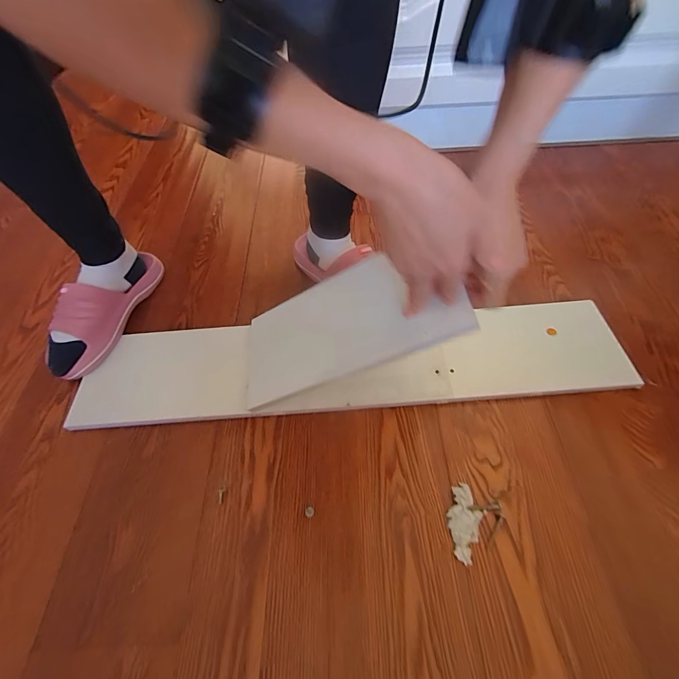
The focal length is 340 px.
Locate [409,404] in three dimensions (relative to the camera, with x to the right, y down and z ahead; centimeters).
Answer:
(9.4, 8.7, 45.7)

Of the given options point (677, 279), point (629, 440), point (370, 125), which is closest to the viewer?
point (370, 125)

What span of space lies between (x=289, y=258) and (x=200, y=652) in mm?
534

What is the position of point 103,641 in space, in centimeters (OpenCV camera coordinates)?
(-23.4, 30.0, 33.9)

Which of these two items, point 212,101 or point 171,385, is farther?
point 171,385

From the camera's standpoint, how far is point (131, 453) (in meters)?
0.440

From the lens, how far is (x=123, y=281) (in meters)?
0.539

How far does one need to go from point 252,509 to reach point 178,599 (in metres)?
0.108

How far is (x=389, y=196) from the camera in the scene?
0.220 m

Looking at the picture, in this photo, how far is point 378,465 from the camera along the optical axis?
1.397 ft

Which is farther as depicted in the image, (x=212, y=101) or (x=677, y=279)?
(x=677, y=279)

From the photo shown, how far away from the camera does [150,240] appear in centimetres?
67.7

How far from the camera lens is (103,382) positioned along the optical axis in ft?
1.600

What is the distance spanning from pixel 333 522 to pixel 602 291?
0.541 meters

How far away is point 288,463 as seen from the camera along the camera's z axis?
42.9 cm

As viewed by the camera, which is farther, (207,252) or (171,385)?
(207,252)

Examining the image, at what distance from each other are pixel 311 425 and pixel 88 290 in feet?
1.256

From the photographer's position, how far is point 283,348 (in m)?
0.471

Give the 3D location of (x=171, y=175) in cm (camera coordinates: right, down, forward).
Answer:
(-37.8, -37.1, 77.0)

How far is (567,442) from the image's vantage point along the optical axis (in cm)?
43.2

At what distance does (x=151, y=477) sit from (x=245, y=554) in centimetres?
15.3

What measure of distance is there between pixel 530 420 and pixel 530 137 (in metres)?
0.345

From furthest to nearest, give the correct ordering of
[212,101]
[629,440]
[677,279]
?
[677,279]
[629,440]
[212,101]
